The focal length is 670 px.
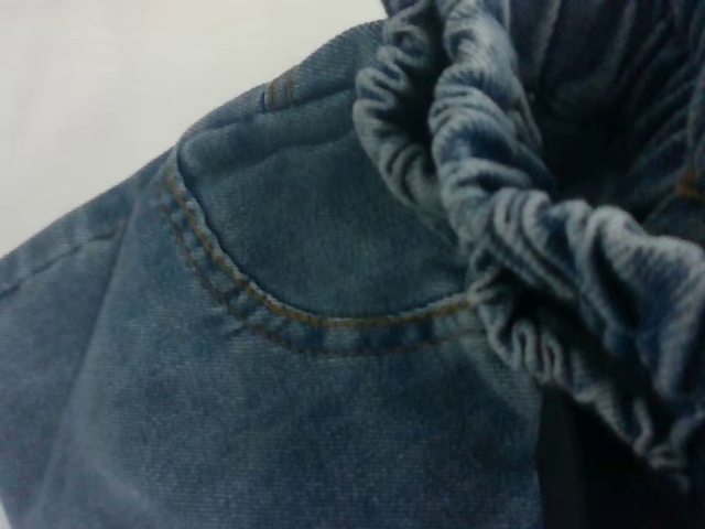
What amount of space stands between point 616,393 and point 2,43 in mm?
299

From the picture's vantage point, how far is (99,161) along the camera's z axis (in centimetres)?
29.5

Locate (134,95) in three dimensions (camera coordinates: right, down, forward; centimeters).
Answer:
(-10.3, -8.1, 31.2)

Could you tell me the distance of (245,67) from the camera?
0.340m

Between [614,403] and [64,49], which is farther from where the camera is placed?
[64,49]

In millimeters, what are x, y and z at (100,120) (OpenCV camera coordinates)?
(-115, -67, 301)

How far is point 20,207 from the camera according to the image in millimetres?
278

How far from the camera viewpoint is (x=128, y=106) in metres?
0.309

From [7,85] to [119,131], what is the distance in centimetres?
4.9

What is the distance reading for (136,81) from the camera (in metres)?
0.314

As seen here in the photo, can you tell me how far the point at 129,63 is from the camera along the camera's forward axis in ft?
1.038

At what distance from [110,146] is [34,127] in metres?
0.031

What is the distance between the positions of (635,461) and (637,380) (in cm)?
1.5

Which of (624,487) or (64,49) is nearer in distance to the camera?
(624,487)

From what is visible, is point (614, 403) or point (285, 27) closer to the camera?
point (614, 403)

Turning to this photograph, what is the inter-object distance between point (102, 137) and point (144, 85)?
3.4 cm

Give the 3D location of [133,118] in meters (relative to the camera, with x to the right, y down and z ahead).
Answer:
(-0.102, -0.070, 0.308)

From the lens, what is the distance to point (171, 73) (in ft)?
1.059

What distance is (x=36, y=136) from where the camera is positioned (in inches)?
11.41

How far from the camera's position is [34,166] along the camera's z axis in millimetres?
285
